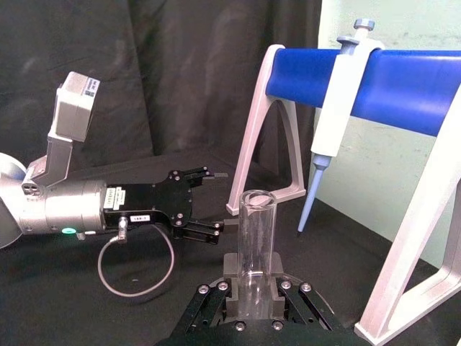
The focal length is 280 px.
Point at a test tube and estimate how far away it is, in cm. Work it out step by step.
Location: (250, 267)
Endpoints: (237, 254), (271, 255)
Size in the image = √((271 - 237)² + (255 - 254)²) = 34 px
Real size ≈ 1.6 cm
Depth = focal length × real size / size in the image = 280 × 1.6 / 34 = 13.2 cm
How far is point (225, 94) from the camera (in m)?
0.77
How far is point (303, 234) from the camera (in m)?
0.47
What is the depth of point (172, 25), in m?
0.66
